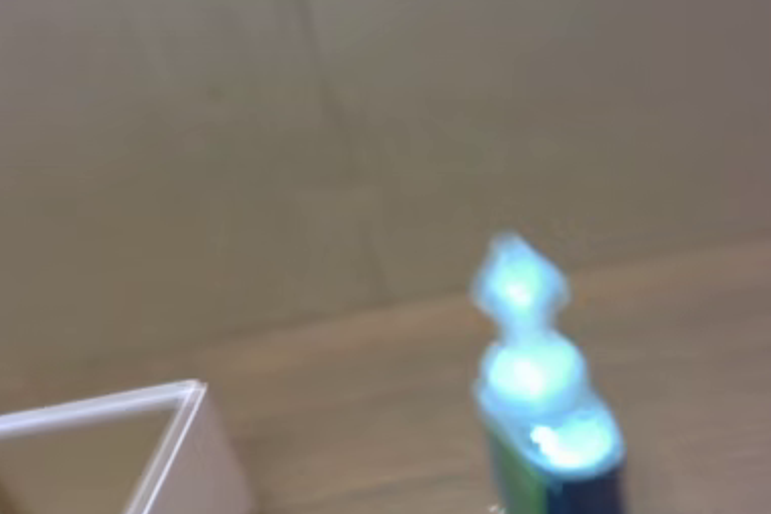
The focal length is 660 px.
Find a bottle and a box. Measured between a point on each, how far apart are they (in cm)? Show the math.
Bottle: pixel (549, 421), depth ~ 27.3 cm
Box: pixel (108, 472), depth ~ 44.7 cm
Difference in the image plane ~ 25.0 cm
Depth difference = 44.7 - 27.3 = 17.4 cm
Distance = sqrt(difference in the image plane**2 + depth difference**2) = sqrt(25.0**2 + 17.4**2) = 30.5 cm
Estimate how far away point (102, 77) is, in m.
0.582
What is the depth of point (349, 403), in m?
0.525
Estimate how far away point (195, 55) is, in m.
0.561
